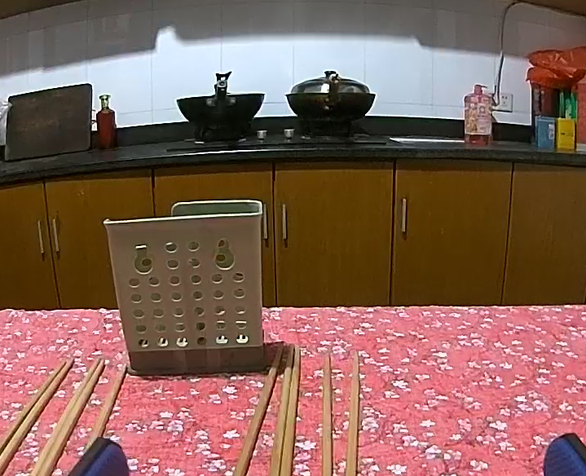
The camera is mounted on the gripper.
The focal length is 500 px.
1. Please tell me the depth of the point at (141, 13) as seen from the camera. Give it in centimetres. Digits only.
194.6
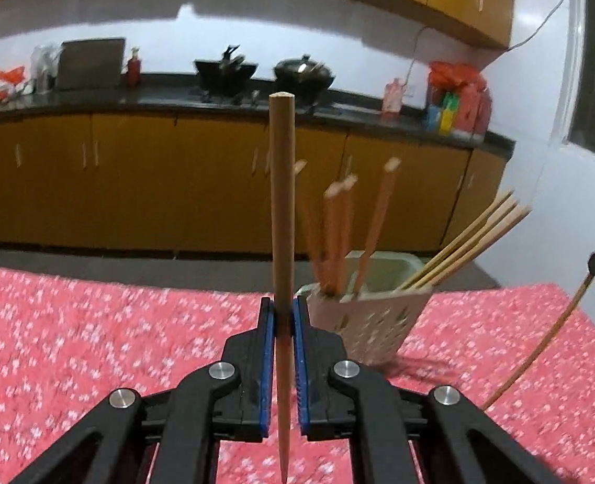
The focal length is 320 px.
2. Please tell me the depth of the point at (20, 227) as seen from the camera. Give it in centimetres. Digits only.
118.9
